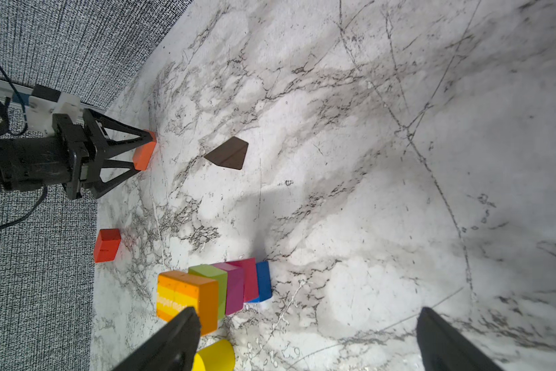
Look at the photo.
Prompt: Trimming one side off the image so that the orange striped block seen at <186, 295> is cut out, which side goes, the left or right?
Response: left

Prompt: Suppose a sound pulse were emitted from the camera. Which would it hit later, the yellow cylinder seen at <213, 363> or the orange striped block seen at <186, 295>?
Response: the yellow cylinder

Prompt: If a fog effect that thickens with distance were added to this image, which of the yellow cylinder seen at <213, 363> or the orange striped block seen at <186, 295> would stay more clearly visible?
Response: the orange striped block

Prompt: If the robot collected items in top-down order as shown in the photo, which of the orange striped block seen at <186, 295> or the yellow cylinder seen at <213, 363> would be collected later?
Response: the yellow cylinder

